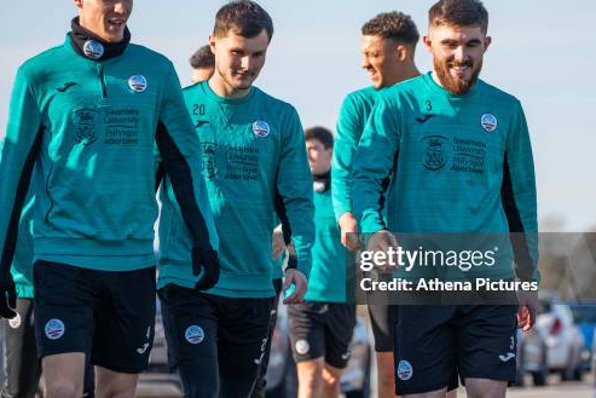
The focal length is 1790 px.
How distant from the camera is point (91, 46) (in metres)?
8.06

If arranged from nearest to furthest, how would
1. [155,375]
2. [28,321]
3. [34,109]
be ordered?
[34,109]
[28,321]
[155,375]

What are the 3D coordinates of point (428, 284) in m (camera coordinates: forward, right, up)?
(8.65, 0.63, -0.41)

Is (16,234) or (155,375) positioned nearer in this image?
(16,234)

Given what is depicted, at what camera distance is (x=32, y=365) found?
9.59 metres

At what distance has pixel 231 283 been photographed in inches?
359

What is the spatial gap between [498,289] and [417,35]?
328 cm

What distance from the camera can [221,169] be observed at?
9.21m

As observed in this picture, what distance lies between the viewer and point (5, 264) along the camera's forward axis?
787 centimetres

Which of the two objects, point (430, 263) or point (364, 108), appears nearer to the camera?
point (430, 263)

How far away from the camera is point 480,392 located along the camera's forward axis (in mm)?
8391

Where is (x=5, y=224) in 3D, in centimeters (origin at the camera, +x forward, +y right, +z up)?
(788, -129, -11)

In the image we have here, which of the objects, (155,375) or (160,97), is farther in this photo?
(155,375)

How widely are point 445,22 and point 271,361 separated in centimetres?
970

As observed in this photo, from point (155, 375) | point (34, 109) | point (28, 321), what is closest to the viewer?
point (34, 109)

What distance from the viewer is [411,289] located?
28.5 ft

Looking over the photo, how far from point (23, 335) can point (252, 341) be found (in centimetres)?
130

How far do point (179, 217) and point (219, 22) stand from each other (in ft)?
3.49

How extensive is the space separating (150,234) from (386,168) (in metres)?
1.26

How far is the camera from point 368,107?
434 inches

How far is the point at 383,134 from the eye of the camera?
8683mm

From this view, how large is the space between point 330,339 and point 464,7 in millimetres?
5386

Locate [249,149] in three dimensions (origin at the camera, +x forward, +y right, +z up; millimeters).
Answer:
(9262, -251, 257)
